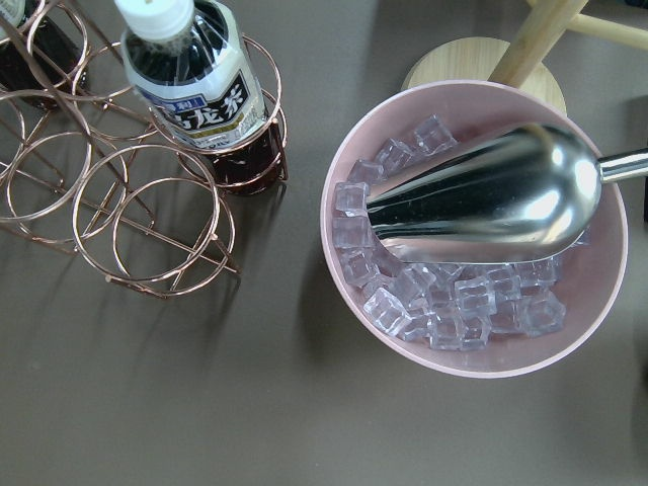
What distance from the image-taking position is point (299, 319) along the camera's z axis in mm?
381

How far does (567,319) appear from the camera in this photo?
0.315 meters

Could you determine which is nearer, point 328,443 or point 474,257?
point 474,257

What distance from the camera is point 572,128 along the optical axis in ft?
1.044

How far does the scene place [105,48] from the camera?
41.4cm

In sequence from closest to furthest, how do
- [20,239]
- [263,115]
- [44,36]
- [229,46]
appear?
[229,46] < [263,115] < [44,36] < [20,239]

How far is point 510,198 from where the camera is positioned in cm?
29.3

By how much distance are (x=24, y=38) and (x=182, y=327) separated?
23.0 centimetres

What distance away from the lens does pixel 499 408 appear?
37.0 cm

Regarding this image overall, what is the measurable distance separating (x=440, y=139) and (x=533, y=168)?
81 millimetres

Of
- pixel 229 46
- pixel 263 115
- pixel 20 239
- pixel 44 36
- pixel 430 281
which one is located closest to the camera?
pixel 229 46

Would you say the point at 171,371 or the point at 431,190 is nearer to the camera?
the point at 431,190

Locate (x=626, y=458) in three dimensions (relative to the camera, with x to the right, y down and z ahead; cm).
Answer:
(23.5, 16.9, 36.4)

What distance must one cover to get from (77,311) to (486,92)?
0.356 m

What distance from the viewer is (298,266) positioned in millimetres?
391

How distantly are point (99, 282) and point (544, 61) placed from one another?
1.459 ft

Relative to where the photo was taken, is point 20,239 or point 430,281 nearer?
point 430,281

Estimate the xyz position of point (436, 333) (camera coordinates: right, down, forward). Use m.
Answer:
(0.079, 0.065, 0.331)

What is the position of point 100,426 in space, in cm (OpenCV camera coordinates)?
(-17.2, 14.2, 35.9)

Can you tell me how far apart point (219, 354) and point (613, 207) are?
305 millimetres

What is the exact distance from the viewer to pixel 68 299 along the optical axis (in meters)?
0.380

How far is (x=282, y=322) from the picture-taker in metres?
0.380

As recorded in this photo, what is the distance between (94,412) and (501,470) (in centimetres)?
31.7
